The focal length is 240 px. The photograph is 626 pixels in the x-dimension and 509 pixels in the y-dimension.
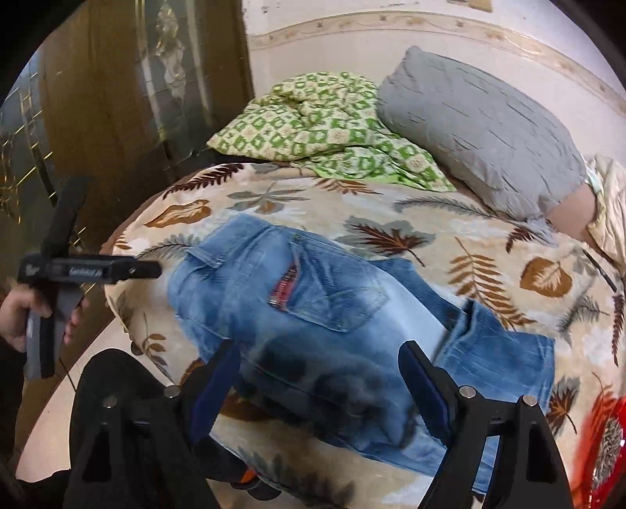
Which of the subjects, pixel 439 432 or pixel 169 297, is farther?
pixel 169 297

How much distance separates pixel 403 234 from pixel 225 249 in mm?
276

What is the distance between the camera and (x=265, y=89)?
0.969m

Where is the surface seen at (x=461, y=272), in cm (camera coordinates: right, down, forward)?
(21.7, -0.6, 31.5)

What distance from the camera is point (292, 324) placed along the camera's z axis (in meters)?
0.219

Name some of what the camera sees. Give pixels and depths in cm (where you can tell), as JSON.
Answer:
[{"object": "jeans", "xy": [297, 313], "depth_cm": 22.8}, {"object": "grey pillow", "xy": [481, 137], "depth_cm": 37.1}, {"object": "red dish", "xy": [605, 443]}]

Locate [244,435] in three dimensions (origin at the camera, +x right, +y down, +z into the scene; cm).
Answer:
(-7.2, 15.9, 19.4)

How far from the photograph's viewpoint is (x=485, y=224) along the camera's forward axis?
0.391 metres

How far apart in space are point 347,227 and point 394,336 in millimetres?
224

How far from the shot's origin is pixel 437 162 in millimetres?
486

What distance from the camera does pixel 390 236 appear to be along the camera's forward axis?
377 mm

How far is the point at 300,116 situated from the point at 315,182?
0.879 ft

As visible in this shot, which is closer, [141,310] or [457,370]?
[457,370]

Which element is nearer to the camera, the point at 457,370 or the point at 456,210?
the point at 457,370

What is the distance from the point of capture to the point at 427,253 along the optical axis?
0.343 meters

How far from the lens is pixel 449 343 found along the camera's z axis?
8.08 inches

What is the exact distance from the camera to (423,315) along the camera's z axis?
0.767 ft

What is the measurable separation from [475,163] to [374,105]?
31.1 cm
